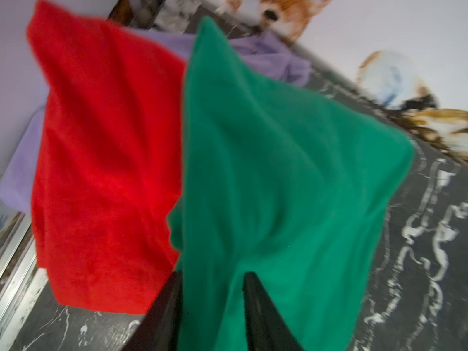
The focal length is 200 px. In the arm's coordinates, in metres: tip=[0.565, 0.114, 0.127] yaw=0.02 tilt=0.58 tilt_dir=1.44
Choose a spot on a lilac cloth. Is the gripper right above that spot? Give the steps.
Lilac cloth: at (17, 170)
Where the gripper would land: (206, 234)
Offset right in the picture ≈ -0.165 m
Offset up in the picture ≈ 0.060 m
Picture right, in the arm's axes = (cos(yaw), sin(yaw)) = (cos(0.02), sin(0.02)) = (1.000, 0.020)
Picture up, in the arm's axes = (-sin(yaw), cos(yaw)) = (-0.020, 1.000)
Move = offset right · picture right + offset up · picture up = -0.165 · (1.000, 0.020) + 0.060 · (-0.020, 1.000) = (-0.166, 0.057) m
New position = tip + move = (0.565, 0.114) + (-0.166, 0.057) = (0.399, 0.171) m
Distance to move = √((-0.166)² + 0.057²) = 0.176 m
Lined up (within 0.02 m)? 0.176 ≥ 0.02, so no
